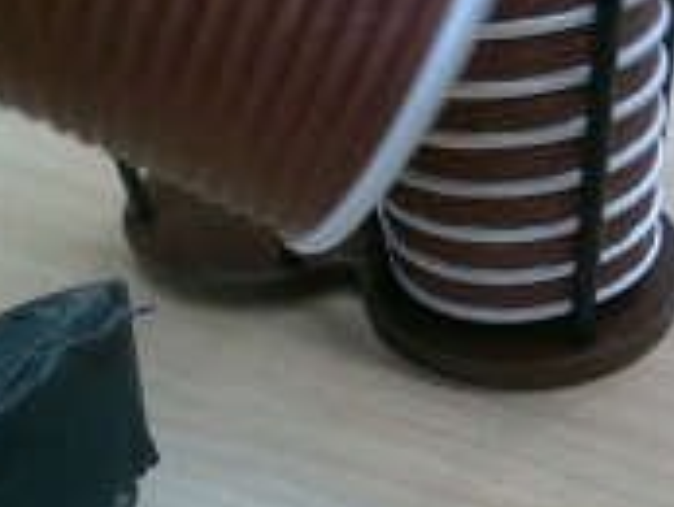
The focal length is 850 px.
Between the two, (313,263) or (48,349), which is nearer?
(48,349)

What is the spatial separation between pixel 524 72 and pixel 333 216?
0.09 m

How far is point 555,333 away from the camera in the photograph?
0.782 ft

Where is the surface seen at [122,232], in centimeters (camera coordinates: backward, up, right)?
(-33.9, 0.8, -7.9)

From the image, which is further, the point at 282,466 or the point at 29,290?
the point at 29,290

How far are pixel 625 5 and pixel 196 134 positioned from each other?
118mm

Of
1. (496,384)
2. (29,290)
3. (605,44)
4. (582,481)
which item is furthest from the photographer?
(29,290)

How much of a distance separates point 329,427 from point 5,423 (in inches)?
6.96

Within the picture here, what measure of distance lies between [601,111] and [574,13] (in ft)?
0.08

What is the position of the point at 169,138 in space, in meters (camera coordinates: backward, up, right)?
(-0.120, 0.016, -0.022)

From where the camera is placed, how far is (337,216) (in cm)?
12.2

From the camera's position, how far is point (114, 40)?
0.11 m

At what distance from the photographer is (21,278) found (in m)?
0.32

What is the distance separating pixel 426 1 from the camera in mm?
103

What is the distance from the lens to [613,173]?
0.21 m

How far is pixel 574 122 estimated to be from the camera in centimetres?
20.0

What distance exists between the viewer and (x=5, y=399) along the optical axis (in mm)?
70

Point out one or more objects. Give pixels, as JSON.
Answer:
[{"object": "black wire holder", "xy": [598, 118]}]
